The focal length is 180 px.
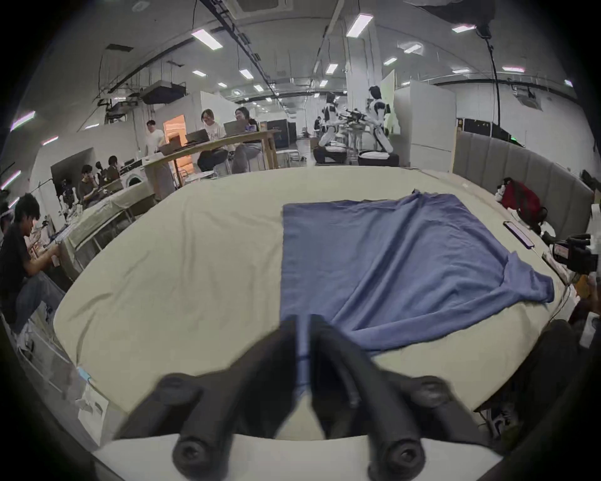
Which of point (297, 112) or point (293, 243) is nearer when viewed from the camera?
point (293, 243)

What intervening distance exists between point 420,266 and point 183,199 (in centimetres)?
95.4

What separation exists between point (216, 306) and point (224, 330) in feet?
0.154

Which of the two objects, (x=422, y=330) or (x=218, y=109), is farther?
(x=218, y=109)

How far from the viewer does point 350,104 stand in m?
4.392

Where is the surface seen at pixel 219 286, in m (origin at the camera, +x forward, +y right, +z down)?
(0.273, -0.136, 0.076)

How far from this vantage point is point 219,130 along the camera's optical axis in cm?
196.8

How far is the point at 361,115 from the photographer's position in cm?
222.5

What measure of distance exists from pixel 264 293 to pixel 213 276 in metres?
0.107

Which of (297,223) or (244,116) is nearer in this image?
(297,223)

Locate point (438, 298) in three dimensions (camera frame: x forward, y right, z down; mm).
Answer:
(204, 202, 85)

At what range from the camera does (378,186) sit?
25.53 inches

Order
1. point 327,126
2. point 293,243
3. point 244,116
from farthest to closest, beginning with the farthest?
point 327,126 → point 244,116 → point 293,243

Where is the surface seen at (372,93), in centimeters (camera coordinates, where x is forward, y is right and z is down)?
(212.2, 118.3, -242.6)

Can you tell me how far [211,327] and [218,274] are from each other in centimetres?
11.0

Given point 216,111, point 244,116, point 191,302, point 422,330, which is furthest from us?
point 216,111

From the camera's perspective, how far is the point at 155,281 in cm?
28.0

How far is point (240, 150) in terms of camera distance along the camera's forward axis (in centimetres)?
216.7

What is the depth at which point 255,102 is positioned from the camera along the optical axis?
631.5 cm

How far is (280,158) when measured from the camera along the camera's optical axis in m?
2.289

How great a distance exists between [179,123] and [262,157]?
5.842 metres

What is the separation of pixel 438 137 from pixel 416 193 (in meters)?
3.189

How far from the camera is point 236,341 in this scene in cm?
19.4
